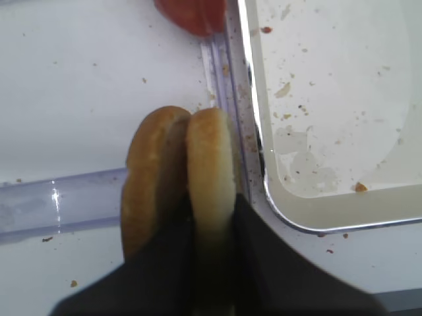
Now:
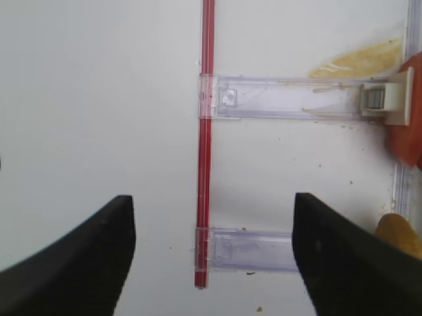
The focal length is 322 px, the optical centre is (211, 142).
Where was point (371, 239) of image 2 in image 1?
on the gripper
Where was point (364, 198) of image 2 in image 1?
[170, 101]
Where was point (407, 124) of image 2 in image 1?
out of view
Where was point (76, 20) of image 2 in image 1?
out of view
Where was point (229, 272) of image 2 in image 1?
[18, 243]
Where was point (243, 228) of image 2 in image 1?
[18, 180]
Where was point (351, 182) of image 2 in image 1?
[144, 80]
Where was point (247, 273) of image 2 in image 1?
[43, 240]
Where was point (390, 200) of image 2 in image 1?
[206, 96]
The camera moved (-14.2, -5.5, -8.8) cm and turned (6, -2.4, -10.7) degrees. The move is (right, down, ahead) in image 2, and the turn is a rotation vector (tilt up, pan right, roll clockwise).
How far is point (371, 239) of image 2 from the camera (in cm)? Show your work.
In image 1: it moves with the camera, so can't triangulate
Depth ≈ 8.4 cm
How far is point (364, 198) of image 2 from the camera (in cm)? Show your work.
In image 1: (170, 101)
Lens distortion: small
Without the rotation = (170, 101) rotated by (-6, 2.4, 10.7) degrees = (189, 129)
Disparity in x = 189 - 364 = -175 px
Pixels from centre = 189 - 211 = -22 px
Depth = (focal length * move right - pixels from centre * move ahead) / disparity = (322 * (-14.2) - (-22) * (-8.8)) / (-175) = (-4572.4 - 193.6) / (-175) = -4766 / (-175) = 27.2 cm
